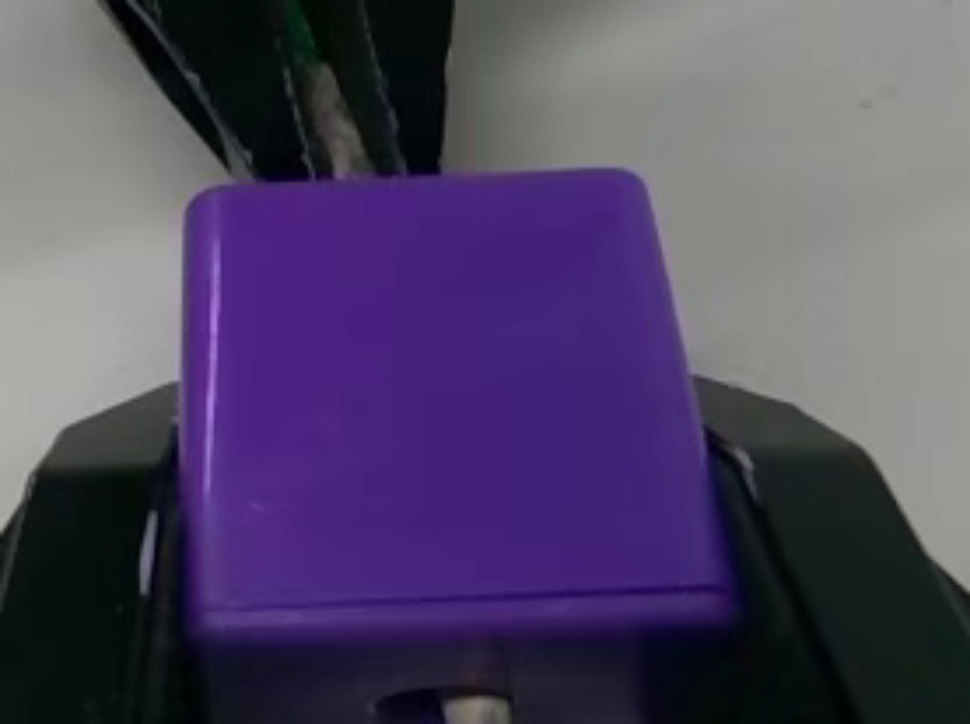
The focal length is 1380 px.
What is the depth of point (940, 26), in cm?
11.4
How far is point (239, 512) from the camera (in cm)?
7.1
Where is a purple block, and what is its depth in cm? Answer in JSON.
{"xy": [439, 449], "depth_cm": 7.2}
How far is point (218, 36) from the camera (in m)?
0.09
